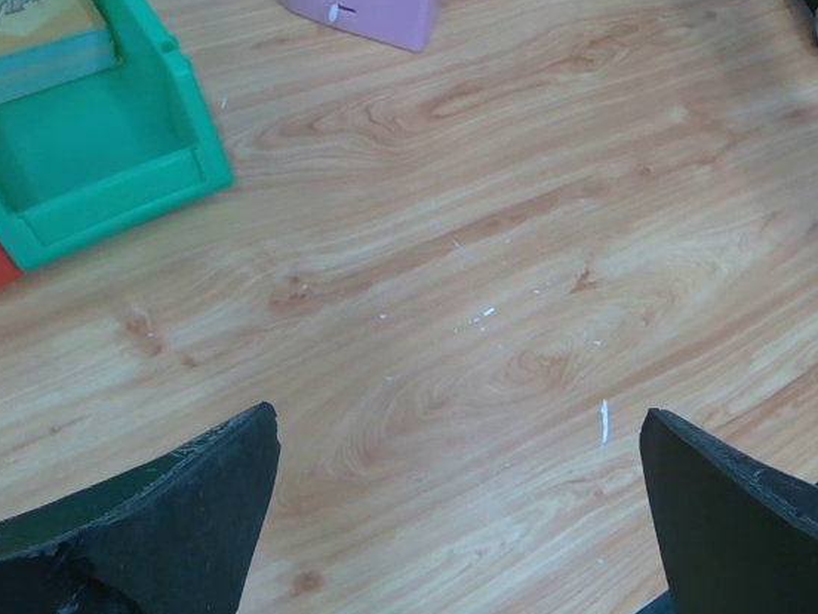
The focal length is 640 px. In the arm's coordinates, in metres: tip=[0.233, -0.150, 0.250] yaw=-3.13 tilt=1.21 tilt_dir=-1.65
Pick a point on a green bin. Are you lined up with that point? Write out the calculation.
Green bin: pixel (71, 162)
Spot straight below the gripper: (364, 498)
Error right in the image ≈ -0.185 m
Error up in the image ≈ 0.187 m
Image right, in the arm's axes = (cos(yaw), sin(yaw)) = (cos(-3.13), sin(-3.13)) = (-1.000, -0.012)
Image up, in the arm's axes = (-sin(yaw), cos(yaw)) = (0.012, -1.000)
Move = error right × image right + error up × image up = -0.185 × (-1.000, -0.012) + 0.187 × (0.012, -1.000) = (0.187, -0.185) m
Target = tip + move = (0.233, -0.150) + (0.187, -0.185) = (0.420, -0.335) m
Distance to move = √(0.187² + (-0.185)²) = 0.263 m
Lined up (within 0.02 m)? 0.263 ≥ 0.02, so no
